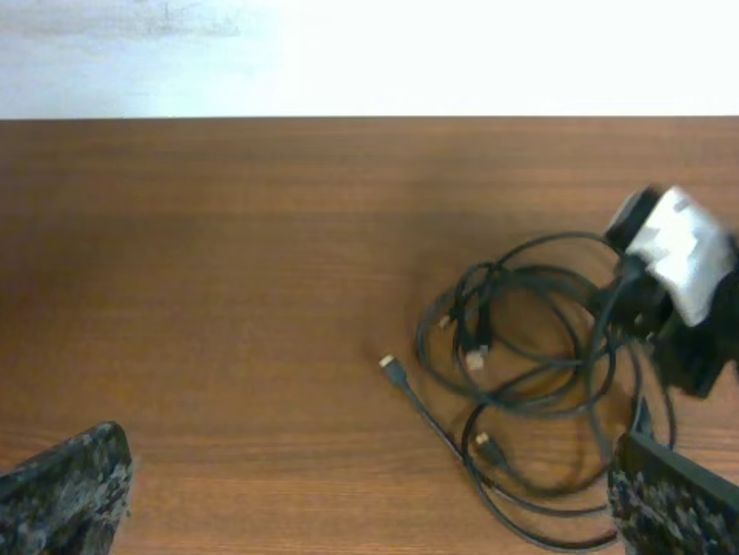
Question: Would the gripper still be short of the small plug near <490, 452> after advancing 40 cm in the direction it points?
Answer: no

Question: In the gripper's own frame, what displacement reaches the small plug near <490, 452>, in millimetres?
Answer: right by 95, down by 251 and forward by 249

